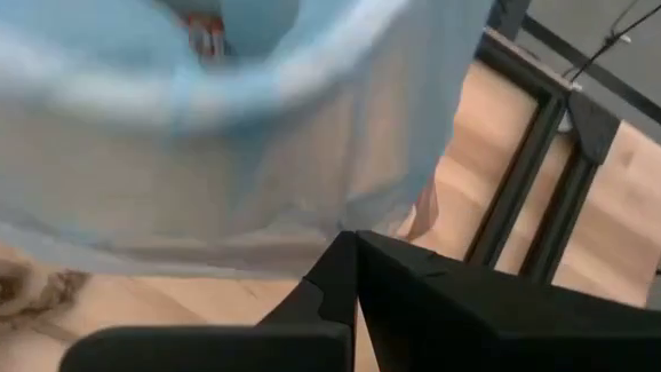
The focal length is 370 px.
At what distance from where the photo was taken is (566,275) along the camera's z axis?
363mm

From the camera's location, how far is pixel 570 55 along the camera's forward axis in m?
1.425

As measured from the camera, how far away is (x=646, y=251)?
0.389m

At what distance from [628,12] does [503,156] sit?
1.682 meters

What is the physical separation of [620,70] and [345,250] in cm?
183.8

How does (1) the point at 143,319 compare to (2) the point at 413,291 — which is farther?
(1) the point at 143,319

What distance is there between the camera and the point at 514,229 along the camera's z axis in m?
0.366

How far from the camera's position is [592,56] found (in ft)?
4.753

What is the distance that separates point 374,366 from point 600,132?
326mm

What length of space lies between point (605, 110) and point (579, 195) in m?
0.099

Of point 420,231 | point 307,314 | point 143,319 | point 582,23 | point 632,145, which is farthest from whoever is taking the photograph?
point 582,23

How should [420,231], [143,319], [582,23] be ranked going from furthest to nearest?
1. [582,23]
2. [420,231]
3. [143,319]

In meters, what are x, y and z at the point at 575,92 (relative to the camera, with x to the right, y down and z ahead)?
(0.256, -0.098, 0.391)

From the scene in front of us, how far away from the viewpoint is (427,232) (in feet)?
1.157

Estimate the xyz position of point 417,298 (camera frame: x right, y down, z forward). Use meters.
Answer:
(0.015, 0.020, 0.066)

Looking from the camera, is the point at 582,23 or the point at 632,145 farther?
the point at 582,23

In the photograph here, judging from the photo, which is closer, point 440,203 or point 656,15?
point 440,203

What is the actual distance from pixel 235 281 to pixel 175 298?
0.160 ft

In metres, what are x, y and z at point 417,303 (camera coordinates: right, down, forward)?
(0.015, 0.021, 0.066)

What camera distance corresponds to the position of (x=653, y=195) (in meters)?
0.403

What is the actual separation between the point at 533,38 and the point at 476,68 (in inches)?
49.28

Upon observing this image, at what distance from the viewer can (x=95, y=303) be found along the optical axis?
0.285 meters

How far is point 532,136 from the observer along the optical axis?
38.4cm
